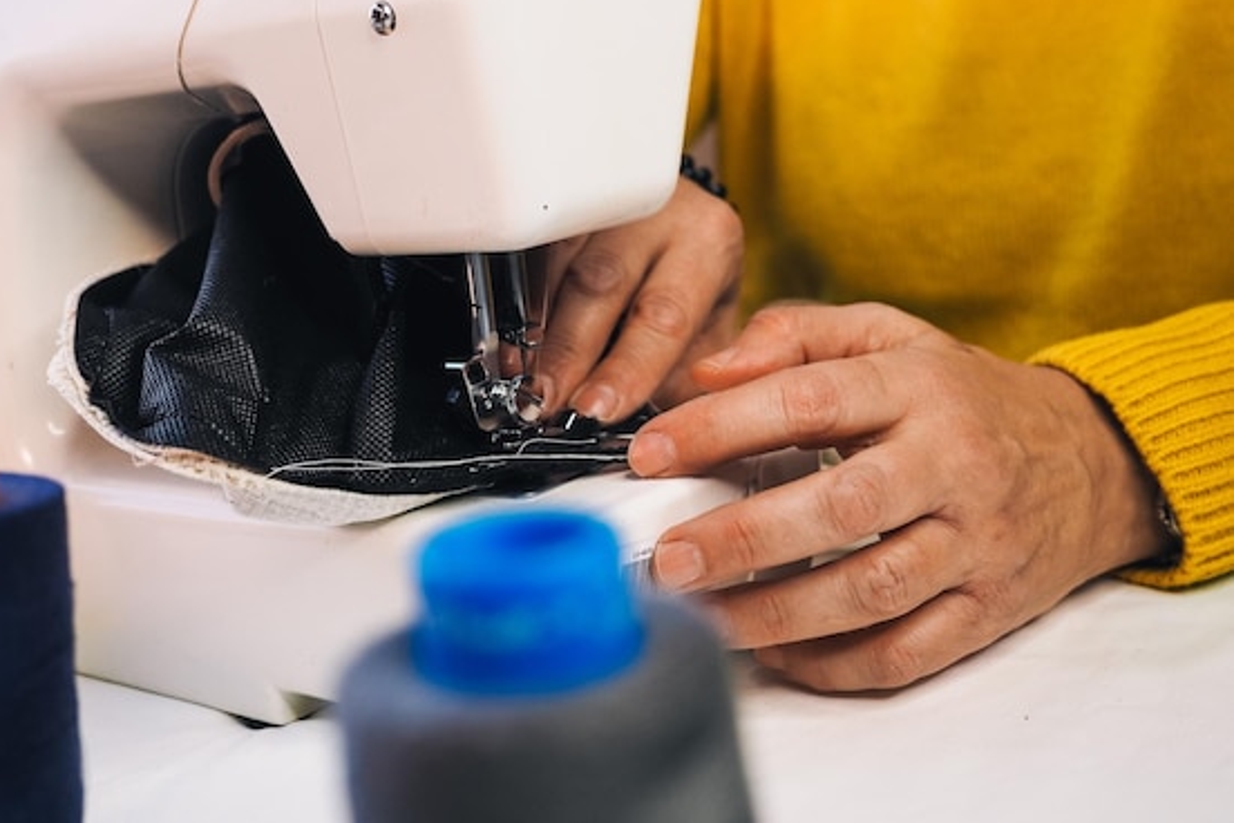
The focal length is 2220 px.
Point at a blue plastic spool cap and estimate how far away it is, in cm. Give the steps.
Position in the image: (524, 604)
Edges: (423, 611), (633, 600)
Span in pixels = √((633 - 423)² + (611 - 600)²) = 210 px
Actual span ≈ 3.5 cm
Distance from the camera = focal length × actual span / span in pixels = 2220 × 3.5 / 210 = 37.0 cm
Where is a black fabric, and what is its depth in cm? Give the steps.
Position in the image: (293, 349)
Edges: (97, 282), (602, 466)
Span in pixels = √((602 - 97)² + (466 - 282)²) = 537 px
Actual span ≈ 15.4 cm
Distance from the camera = focal length × actual span / span in pixels = 2220 × 15.4 / 537 = 63.7 cm
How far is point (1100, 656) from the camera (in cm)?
60.5
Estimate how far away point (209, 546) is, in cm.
63.1
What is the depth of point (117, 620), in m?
0.66
